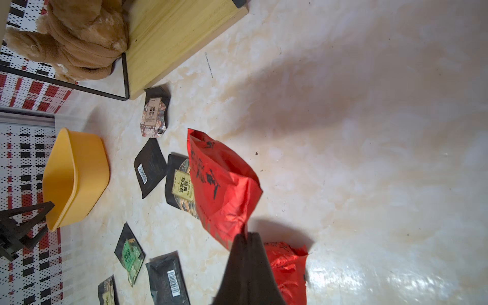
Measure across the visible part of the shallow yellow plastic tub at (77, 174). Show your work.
True size ~ 23.3 cm
Edge pixels: (65, 225), (86, 133)
Size in pixels = sqrt((86 - 65)**2 + (225 - 133)**2) = 94 px
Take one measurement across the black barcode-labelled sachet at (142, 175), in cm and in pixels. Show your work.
True size ~ 3.7 cm
Edge pixels: (139, 165), (145, 183)
Size in pixels = sqrt((145 - 139)**2 + (183 - 165)**2) = 19 px
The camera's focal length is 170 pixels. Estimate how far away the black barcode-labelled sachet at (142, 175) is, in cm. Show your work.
Distance = focal length * true size / size in pixels = 170 * 3.7 / 19 = 33.1 cm
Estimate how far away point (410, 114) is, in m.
0.14
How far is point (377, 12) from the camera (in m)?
0.16
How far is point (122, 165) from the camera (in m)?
0.38
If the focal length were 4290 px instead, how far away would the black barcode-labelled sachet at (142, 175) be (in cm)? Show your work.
Distance = focal length * true size / size in pixels = 4290 * 3.7 / 19 = 835.4 cm
